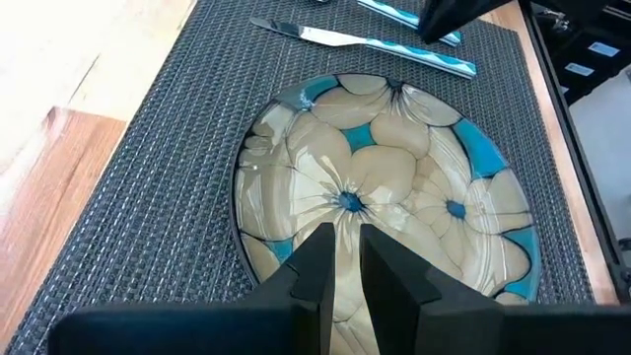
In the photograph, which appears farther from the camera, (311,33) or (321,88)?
(311,33)

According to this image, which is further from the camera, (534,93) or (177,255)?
(534,93)

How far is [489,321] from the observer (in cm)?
3.9

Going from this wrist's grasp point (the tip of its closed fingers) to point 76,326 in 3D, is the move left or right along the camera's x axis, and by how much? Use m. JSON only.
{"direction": "left", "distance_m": 0.037}

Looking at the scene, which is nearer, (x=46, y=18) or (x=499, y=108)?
(x=46, y=18)

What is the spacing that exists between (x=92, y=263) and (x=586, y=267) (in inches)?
13.67

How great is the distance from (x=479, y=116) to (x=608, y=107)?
2.242m

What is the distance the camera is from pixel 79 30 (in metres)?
0.242

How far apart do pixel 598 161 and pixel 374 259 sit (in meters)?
2.092

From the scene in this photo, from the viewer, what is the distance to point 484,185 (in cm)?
24.2

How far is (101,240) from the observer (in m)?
0.178

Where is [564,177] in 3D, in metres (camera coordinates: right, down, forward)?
(0.230, -0.003, 0.295)

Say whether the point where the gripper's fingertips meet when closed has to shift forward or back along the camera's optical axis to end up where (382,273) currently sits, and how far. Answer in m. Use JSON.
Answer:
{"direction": "back", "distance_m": 0.030}

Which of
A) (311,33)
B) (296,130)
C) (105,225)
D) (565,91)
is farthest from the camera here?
(565,91)

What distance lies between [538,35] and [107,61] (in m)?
0.488

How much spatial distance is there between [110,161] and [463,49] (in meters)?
0.358

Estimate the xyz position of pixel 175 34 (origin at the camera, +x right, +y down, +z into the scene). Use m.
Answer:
(-0.119, -0.122, 0.262)

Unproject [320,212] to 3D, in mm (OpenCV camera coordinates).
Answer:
(2, 20, 207)

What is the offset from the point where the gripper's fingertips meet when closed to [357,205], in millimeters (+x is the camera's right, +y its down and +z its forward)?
(16, -2, 107)

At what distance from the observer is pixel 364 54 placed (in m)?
0.307

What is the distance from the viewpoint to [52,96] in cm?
21.1

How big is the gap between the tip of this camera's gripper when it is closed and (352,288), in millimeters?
94

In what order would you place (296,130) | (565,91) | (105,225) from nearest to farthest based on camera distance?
(105,225)
(296,130)
(565,91)

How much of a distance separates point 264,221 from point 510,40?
38.6 cm

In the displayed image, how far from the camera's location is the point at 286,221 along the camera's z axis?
19.7cm

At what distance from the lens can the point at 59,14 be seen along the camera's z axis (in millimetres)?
244

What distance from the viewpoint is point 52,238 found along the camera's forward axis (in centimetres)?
17.3
